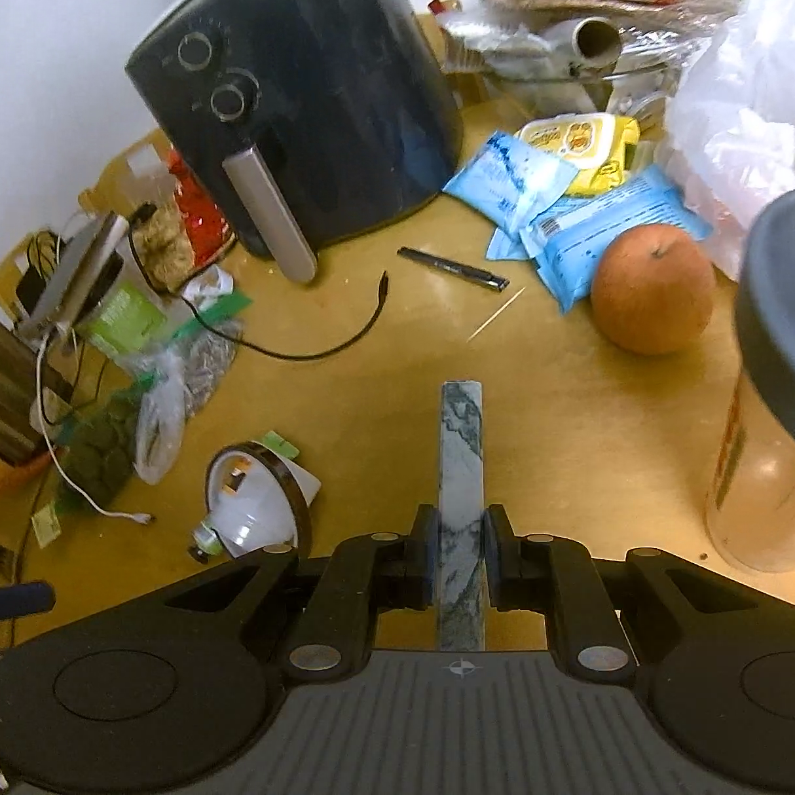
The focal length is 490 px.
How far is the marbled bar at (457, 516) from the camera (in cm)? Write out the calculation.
Actual size: about 1.2 cm
Endpoints: (438, 516), (483, 516)
Apparent size = 483 - 438 = 45 px
Depth = focal length * actual size / apparent size = 490 * 1.2 / 45 = 13.1 cm
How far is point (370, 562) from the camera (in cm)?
8.5
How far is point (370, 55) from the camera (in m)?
0.323
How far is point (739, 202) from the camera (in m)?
0.222
